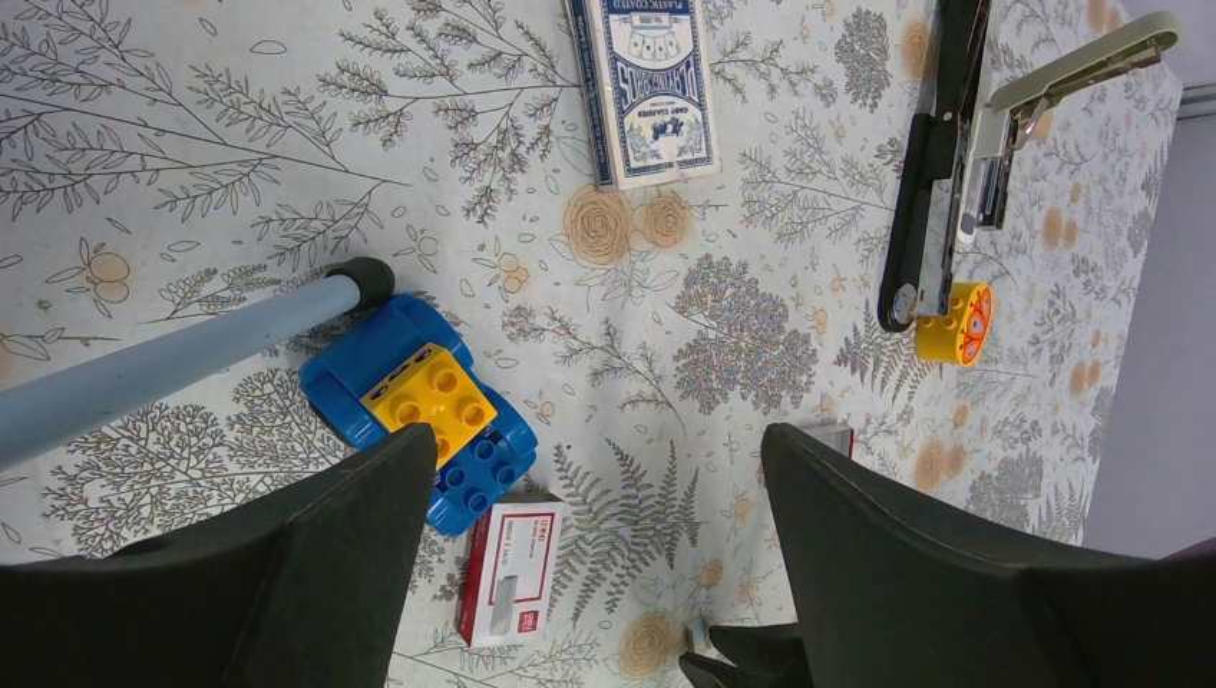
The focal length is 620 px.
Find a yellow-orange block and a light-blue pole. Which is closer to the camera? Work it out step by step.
Yellow-orange block: at (428, 393), depth ~ 20.6 cm
Light-blue pole: at (56, 407), depth ~ 11.3 cm
Compare the depths: 11.3 < 20.6
Answer: light-blue pole
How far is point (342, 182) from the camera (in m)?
0.236
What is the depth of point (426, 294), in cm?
25.9
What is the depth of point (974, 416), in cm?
53.2
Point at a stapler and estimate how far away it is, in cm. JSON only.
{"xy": [968, 136], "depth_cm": 42.0}
